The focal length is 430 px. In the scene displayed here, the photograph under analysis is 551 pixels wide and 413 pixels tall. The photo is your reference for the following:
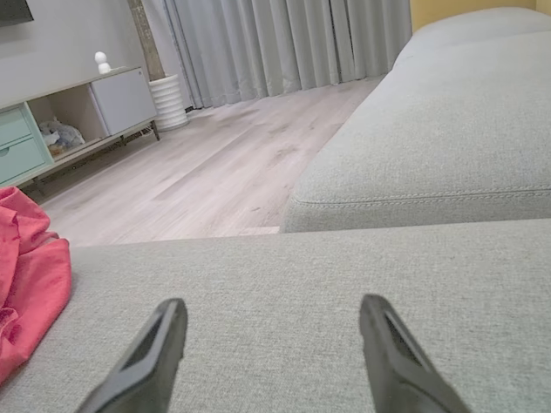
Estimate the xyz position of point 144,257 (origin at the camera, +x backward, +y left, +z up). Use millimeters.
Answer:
(-391, 121, -47)

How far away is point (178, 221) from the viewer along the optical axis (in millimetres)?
1547

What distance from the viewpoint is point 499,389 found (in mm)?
164

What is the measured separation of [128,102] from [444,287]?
288.8 centimetres

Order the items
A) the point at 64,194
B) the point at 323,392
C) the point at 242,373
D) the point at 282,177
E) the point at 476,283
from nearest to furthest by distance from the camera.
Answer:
1. the point at 323,392
2. the point at 242,373
3. the point at 476,283
4. the point at 282,177
5. the point at 64,194

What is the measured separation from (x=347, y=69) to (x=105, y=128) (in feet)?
6.382

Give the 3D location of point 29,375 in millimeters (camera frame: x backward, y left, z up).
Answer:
(-243, 149, -101)

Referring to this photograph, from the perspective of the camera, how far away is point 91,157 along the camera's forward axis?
3119mm

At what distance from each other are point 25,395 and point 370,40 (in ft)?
11.838

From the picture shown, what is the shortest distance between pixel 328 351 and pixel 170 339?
13.0 cm

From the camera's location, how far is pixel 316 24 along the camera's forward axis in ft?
11.656

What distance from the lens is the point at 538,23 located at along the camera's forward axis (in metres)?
1.552

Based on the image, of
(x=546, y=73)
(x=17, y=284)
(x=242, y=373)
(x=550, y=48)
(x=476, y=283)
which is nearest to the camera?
(x=242, y=373)

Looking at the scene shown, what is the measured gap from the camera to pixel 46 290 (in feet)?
1.074

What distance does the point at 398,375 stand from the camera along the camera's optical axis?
7.6cm

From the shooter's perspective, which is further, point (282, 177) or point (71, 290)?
point (282, 177)

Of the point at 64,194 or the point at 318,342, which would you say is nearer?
the point at 318,342

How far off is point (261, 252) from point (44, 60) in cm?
289.3

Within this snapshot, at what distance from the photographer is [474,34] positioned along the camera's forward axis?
61.86 inches

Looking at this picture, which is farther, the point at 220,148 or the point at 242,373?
the point at 220,148

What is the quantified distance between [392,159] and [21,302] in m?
0.433

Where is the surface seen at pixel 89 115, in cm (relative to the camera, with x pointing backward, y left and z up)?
(-265.2, 111.3, 53.8)

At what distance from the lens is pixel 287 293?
266 millimetres
